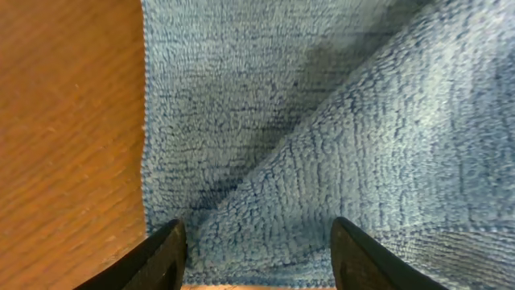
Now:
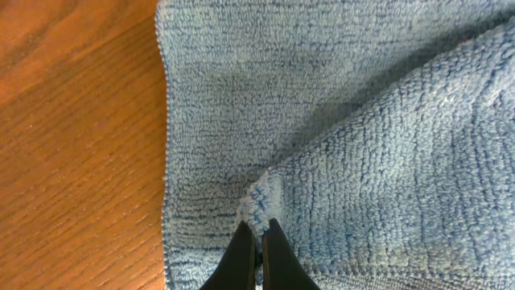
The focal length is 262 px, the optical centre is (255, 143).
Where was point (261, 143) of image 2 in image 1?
[258, 84]
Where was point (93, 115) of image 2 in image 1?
[58, 53]
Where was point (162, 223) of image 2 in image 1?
[142, 178]
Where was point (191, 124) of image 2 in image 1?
[173, 63]
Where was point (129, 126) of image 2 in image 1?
[101, 66]
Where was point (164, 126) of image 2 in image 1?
[142, 65]
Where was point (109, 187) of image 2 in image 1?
[78, 137]
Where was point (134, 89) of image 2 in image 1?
[106, 22]
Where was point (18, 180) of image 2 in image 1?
out of view
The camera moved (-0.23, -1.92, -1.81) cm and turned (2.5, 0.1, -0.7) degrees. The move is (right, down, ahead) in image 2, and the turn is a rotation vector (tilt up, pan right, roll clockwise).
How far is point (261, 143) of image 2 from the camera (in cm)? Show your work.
In image 1: (258, 84)
Lens distortion: small
With the camera's turn undone = (258, 84) rotated by (-2.5, -0.1, 0.7) degrees = (258, 96)
Disparity in y = 96 − 143 = -47 px
Pixels from centre = 96 − 143 = -47 px
Depth = (focal length × move down − pixels from centre × move ahead) / disparity = (262 × (-1.92) − (-47) × (-1.81)) / (-47) = (-503.04 − 85.07) / (-47) = -588.11 / (-47) = 12.5 cm
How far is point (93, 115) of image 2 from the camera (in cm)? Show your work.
In image 1: (58, 53)
Lens distortion: small
With the camera's turn undone = (58, 53) rotated by (-2.5, -0.1, 0.7) degrees = (61, 63)
Disparity in y = 63 − 115 = -52 px
Pixels from centre = 63 − 143 = -80 px
Depth = (focal length × move down − pixels from centre × move ahead) / disparity = (262 × (-1.92) − (-80) × (-1.81)) / (-52) = (-503.04 − 144.8) / (-52) = -647.84 / (-52) = 12.5 cm
